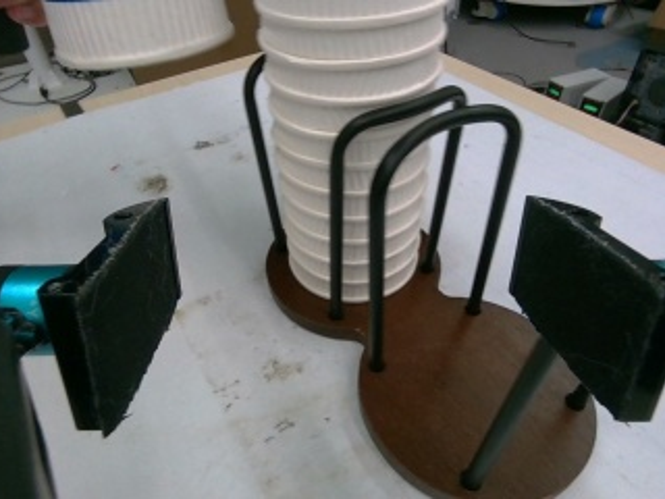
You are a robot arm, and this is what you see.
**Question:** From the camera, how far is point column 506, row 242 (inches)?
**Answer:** 12.1

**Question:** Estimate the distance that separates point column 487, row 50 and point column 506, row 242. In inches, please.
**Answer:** 95.3

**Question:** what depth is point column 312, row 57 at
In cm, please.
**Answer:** 16.5

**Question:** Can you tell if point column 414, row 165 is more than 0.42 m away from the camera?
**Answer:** Nope.

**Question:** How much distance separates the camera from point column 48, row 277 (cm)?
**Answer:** 7.5

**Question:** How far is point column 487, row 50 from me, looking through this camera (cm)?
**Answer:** 238.7

